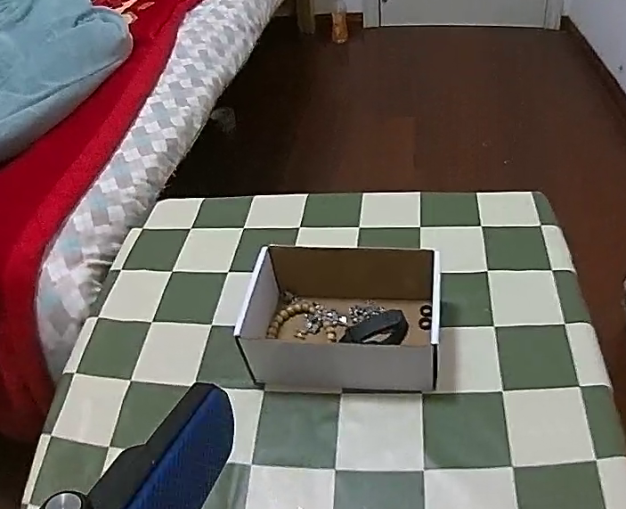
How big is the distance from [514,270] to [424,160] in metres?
1.029

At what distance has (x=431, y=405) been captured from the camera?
1.605 ft

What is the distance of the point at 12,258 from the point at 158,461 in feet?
2.253

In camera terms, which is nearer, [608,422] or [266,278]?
[608,422]

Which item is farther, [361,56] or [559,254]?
[361,56]

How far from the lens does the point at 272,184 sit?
1.584 metres

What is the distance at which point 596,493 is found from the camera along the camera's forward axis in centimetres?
39.0

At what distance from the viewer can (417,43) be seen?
7.469 feet

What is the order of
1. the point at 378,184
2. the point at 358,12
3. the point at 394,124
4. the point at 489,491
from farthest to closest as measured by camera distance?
the point at 358,12
the point at 394,124
the point at 378,184
the point at 489,491

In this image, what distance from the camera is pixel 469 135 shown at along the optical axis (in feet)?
5.435

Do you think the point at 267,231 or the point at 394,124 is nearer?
the point at 267,231

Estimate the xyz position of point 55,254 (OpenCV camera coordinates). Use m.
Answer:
(-0.356, 0.003, 0.693)

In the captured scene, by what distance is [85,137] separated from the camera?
0.885 metres

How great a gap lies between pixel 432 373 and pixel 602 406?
0.547 ft

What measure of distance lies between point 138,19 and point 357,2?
1.320 metres

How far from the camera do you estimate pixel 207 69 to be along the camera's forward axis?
116.2 centimetres

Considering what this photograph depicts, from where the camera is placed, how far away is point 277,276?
600mm

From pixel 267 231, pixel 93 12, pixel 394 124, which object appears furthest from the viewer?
pixel 394 124

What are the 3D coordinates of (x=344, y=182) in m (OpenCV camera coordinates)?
(0.086, -0.202, 1.545)

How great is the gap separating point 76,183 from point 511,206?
0.638 metres

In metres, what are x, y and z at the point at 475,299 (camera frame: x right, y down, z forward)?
(0.174, 0.050, 0.574)

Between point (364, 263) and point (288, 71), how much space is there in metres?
1.786

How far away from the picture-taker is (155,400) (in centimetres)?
53.8
